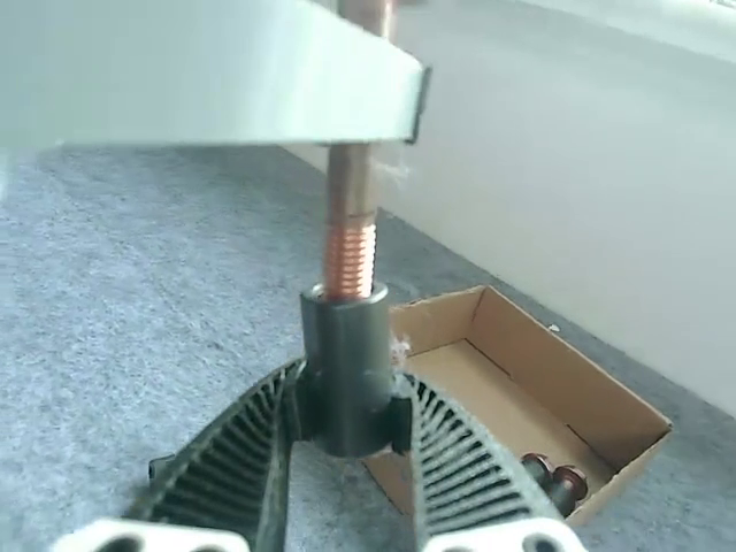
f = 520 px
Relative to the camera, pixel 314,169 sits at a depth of 65.8 centimetres.
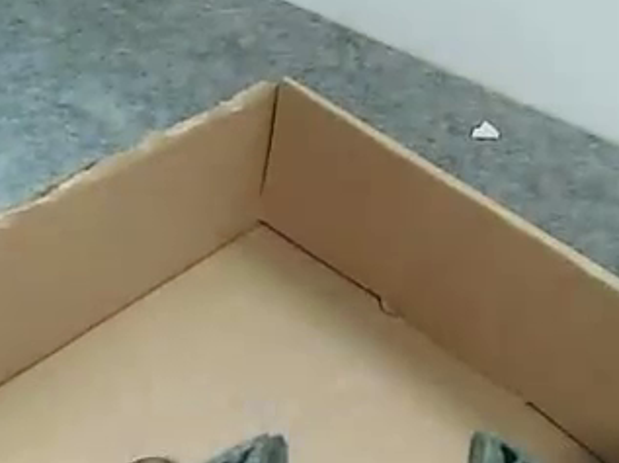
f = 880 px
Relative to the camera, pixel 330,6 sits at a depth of 38.2 centimetres.
